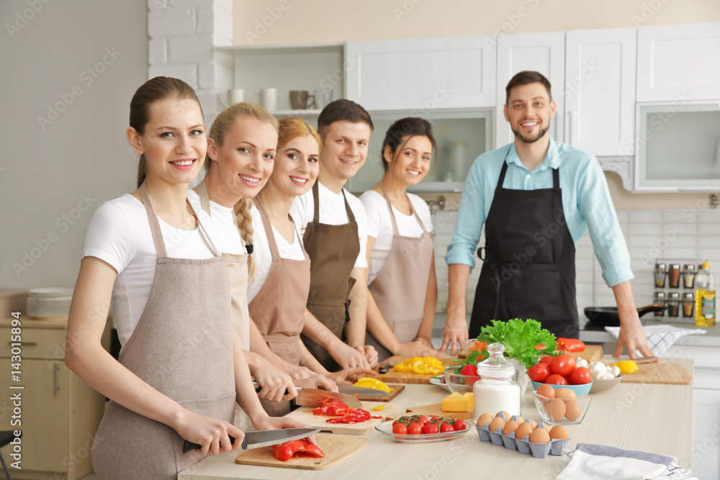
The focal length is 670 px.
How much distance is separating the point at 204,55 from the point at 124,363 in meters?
2.84

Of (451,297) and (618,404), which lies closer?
(618,404)

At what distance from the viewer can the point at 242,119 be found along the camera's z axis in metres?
1.85

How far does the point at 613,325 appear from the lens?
3371 mm

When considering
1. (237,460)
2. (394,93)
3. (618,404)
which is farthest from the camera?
(394,93)

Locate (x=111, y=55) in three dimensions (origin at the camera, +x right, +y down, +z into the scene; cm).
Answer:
(-151, -112, 408)

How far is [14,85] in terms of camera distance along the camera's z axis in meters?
4.27

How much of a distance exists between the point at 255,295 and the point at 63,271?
8.83 ft

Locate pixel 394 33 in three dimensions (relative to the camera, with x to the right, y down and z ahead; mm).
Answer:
(204, -1209, 3930)

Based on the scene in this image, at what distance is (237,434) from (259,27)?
3.31 metres

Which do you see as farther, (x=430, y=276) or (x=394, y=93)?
(x=394, y=93)

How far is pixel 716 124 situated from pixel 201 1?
2814 millimetres

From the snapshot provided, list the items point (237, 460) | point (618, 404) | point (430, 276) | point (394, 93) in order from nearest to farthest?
point (237, 460) < point (618, 404) < point (430, 276) < point (394, 93)

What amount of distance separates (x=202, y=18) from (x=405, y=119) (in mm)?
1654

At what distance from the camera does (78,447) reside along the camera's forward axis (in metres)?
3.60

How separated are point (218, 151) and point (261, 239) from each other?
30 centimetres

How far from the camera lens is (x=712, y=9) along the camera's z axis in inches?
140

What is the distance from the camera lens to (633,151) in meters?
3.36

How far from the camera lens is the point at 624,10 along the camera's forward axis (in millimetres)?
3625

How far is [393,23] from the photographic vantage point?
393 centimetres

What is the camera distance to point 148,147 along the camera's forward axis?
1.41m

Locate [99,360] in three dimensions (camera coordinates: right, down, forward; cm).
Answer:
(-49, 22, 125)

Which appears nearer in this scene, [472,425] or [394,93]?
[472,425]
